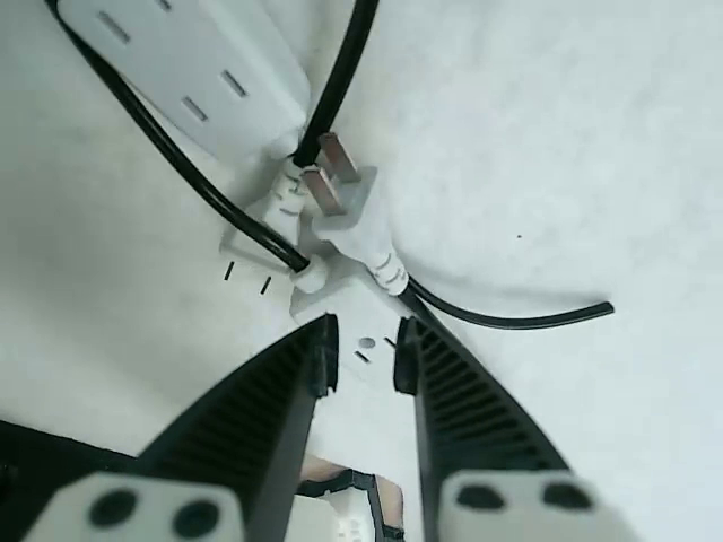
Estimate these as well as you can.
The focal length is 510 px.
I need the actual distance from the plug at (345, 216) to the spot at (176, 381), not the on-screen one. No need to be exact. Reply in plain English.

Around 5 inches.

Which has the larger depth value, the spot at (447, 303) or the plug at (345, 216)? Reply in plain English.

The more distant is the spot at (447, 303).

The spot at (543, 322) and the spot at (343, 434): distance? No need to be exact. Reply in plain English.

4 inches or so.

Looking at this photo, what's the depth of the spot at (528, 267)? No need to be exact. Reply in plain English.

The depth is 7 inches.

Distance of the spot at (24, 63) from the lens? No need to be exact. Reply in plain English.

About 5 inches.

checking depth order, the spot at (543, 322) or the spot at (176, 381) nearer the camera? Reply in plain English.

The spot at (543, 322) is nearer.

